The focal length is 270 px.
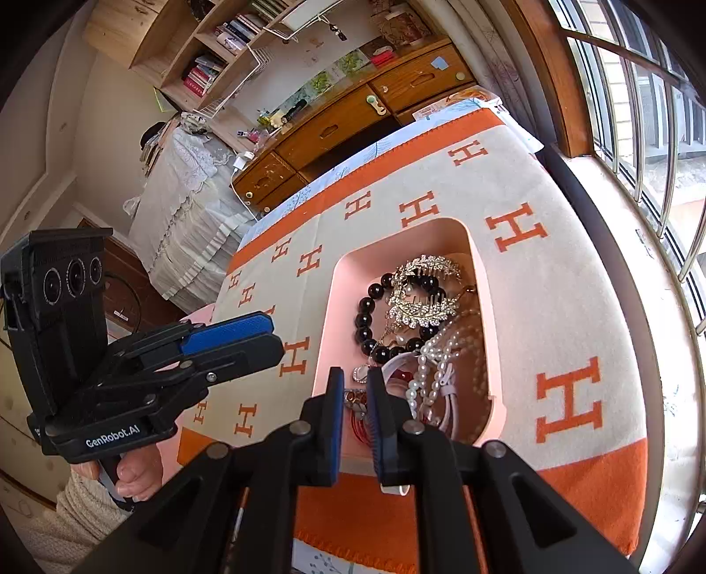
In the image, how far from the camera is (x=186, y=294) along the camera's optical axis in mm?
1959

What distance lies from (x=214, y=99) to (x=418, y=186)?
151.8cm

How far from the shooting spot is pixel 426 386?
0.17m

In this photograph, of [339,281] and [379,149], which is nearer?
[339,281]

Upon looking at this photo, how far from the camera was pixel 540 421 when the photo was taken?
0.12 m

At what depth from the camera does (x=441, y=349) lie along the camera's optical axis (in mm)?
176

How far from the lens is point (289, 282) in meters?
0.40

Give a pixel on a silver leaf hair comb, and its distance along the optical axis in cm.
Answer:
[423,309], 19.8 cm

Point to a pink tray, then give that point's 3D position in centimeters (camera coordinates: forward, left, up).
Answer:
(477, 266), at (15.9, -7.9, 2.4)

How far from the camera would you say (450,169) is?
0.29 m

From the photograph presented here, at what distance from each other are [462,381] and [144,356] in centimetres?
21.4

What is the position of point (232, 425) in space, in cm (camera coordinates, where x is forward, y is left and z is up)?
(32.3, 17.0, -17.0)

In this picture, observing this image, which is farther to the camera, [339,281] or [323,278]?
[323,278]

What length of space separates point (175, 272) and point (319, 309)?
1902 millimetres

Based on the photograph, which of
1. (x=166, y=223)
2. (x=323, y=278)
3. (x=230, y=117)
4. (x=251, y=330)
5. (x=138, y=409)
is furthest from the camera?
(x=166, y=223)

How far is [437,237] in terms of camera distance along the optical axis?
0.21 meters

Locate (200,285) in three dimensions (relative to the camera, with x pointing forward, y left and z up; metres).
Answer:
(1.755, 1.129, 0.137)

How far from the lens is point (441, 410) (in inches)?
6.26

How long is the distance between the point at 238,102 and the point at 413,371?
176.8 centimetres

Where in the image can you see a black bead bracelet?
(366, 320)
